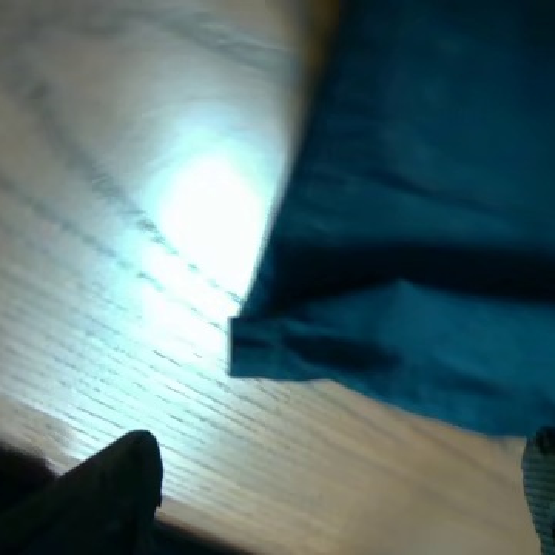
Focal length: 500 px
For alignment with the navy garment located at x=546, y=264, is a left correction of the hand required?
no
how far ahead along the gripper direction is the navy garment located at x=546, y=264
Estimated 69 millimetres.
